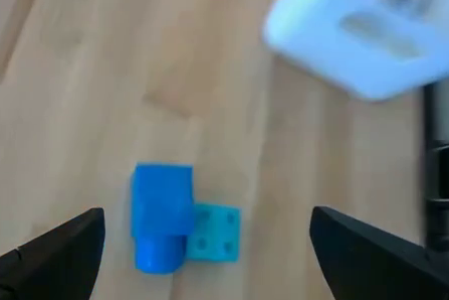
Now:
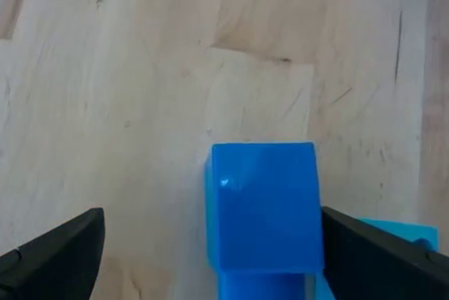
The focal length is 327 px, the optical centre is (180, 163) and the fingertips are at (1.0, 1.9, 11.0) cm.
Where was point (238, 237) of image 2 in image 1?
[148, 217]
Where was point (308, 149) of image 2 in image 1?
[188, 171]
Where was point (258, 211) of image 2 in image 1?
[160, 203]
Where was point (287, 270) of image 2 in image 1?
[175, 233]
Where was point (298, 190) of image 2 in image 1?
[181, 193]
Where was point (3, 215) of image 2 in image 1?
out of view
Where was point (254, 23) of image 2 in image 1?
[169, 90]
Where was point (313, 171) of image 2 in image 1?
[190, 182]
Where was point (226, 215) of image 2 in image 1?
[142, 205]
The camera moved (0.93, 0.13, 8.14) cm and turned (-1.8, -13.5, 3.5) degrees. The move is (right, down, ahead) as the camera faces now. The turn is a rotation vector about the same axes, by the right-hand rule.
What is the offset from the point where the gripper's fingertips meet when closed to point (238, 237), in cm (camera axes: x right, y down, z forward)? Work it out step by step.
Same point in image 1: (148, 217)
Lens distortion: small
Without the rotation = (148, 217) rotated by (1.8, 13.5, -3.5) degrees = (228, 206)
Parallax in y = 206 − 237 = -31 px
Pixels from centre = 206 − 163 = 43 px
Depth = (focal length × move down − pixels from centre × move ahead) ÷ parallax = (327 × 0.13 − 43 × 8.14) ÷ (-31) = (42.51 − 350.02) ÷ (-31) = -307.51 ÷ (-31) = 9.9 cm
Right of the camera = (x − centre x) × depth ÷ focal length = (238 − 180) × 9.9 ÷ 327 = 1.8 cm
Down from the camera = (y − centre y) × depth ÷ focal length = (237 − 163) × 9.9 ÷ 327 = 2.2 cm
From the fingertips = (right, down, depth) − fingertips = (1.8, 2.2, 9.9) − (1.0, 1.9, 11.0) = (0.8, 0.3, -1.1) cm
Is that point where the fingertips would close? yes
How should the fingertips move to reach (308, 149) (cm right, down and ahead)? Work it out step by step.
Same point in image 1: (188, 171)
Lens distortion: small
Without the rotation = (188, 171) rotated by (1.8, 13.5, -3.5) degrees = (267, 158)
Parallax in x = 267 − 308 = -41 px
Pixels from centre = 267 − 180 = 87 px
Depth = (focal length × move right − pixels from centre × move ahead) ÷ parallax = (327 × 0.93 − 87 × 8.14) ÷ (-41) = (304.11 − 708.18) ÷ (-41) = -404.07 ÷ (-41) = 9.9 cm
Right of the camera = (x − centre x) × depth ÷ focal length = (308 − 180) × 9.9 ÷ 327 = 3.9 cm
Down from the camera = (y − centre y) × depth ÷ focal length = (149 − 163) × 9.9 ÷ 327 = -0.4 cm
From the fingertips = (right, down, depth) − fingertips = (3.9, -0.4, 9.9) − (1.0, 1.9, 11.0) = (2.9, -2.3, -1.1) cm
Is that point where the fingertips would close? no
